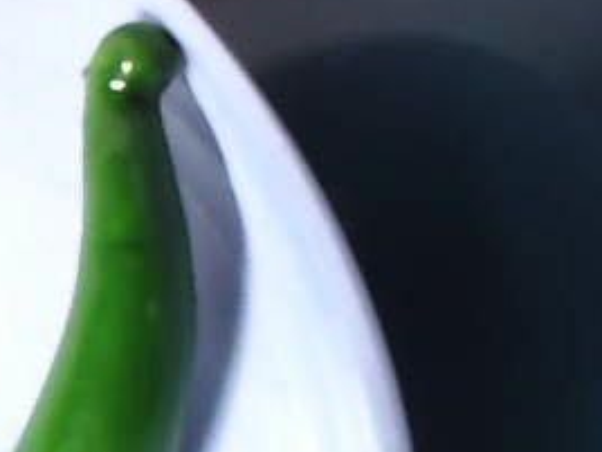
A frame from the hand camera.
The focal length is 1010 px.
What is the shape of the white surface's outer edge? A smooth outward curve
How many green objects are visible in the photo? There is one green object.
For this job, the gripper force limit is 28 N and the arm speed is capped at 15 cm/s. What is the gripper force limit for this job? The gripper force limit is 28 N.
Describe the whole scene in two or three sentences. A glossy green object, resembling a pepper or similar vegetable, rests on a smooth white surface with a curved edge. It casts a soft grey shadow to its right. Beyond the white edge, the background is dark.
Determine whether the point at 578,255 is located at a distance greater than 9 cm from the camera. yes
